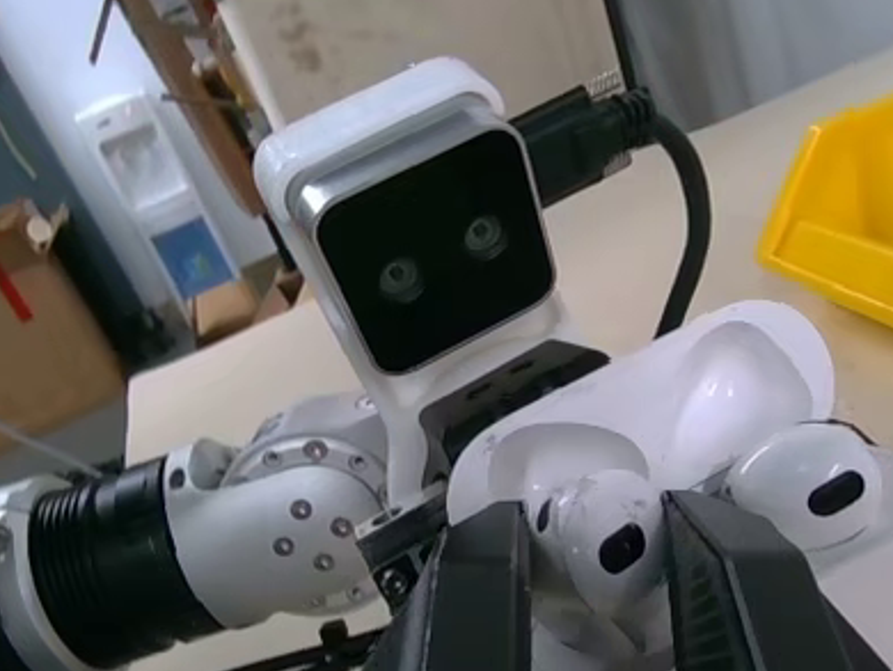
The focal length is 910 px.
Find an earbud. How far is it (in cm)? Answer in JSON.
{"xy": [814, 479], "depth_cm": 10.5}
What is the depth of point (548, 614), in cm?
10.3
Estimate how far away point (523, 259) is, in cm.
17.5
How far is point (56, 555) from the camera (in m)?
0.25
